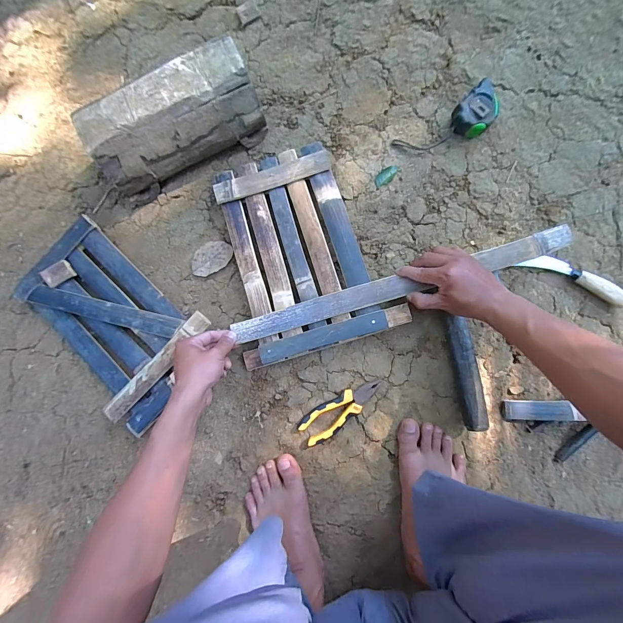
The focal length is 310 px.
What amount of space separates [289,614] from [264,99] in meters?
0.76

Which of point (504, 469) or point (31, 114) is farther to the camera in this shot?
point (31, 114)

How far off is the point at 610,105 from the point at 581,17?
0.19 m

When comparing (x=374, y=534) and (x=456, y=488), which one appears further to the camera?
(x=374, y=534)

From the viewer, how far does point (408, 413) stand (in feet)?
1.69

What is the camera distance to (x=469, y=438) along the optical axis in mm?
518

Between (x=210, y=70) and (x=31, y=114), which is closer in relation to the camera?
(x=210, y=70)

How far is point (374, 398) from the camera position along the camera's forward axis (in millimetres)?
521

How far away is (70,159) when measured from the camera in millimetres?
606

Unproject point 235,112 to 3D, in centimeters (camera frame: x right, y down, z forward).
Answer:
(-12.6, -32.8, 51.0)

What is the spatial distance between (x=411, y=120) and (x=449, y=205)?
0.577ft

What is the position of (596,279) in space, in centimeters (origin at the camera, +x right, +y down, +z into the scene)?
(46.8, -5.3, 50.7)

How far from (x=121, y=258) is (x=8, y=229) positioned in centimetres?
26.1

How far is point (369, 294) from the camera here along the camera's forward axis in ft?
1.62

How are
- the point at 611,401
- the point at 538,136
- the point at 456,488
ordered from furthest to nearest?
the point at 538,136
the point at 456,488
the point at 611,401

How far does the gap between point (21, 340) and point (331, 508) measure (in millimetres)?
640

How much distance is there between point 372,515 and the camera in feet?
1.66

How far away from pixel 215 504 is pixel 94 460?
0.23m

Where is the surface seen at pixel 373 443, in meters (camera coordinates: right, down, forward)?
(0.103, 0.221, 0.516)

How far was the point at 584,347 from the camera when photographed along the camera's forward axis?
0.33 meters

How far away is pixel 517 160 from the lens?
561 mm

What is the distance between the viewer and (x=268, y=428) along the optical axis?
1.714 feet

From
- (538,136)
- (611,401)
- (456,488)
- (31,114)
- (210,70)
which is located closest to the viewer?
(611,401)
